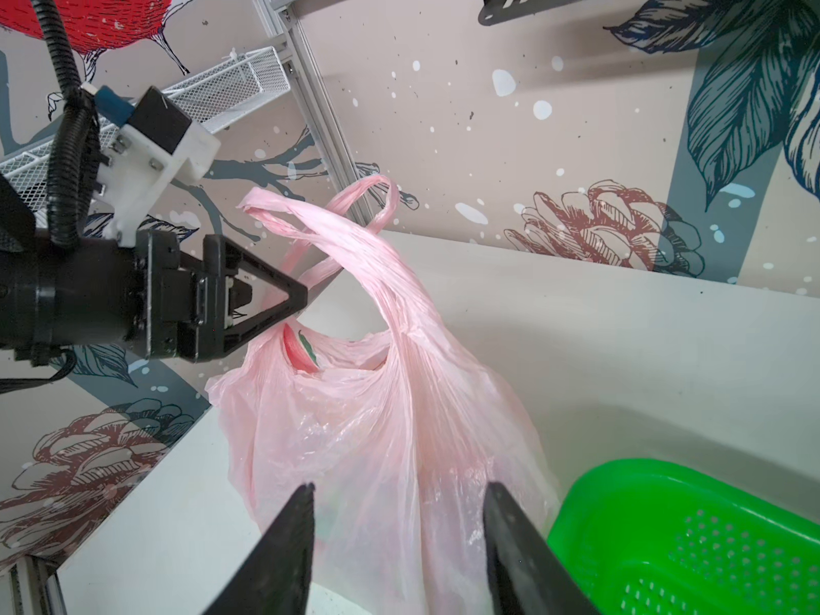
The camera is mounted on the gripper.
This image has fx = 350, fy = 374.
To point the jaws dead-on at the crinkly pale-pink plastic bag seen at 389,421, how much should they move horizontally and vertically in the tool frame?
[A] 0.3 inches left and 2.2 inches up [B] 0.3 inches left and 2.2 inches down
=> [B]
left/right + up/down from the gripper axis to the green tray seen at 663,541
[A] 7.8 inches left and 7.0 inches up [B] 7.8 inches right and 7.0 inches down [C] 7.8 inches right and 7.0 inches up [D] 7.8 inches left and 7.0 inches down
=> [B]
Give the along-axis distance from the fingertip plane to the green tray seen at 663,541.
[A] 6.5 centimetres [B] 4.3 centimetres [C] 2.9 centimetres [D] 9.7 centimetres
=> [D]
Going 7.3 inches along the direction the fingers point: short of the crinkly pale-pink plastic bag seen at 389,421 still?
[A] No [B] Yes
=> [A]
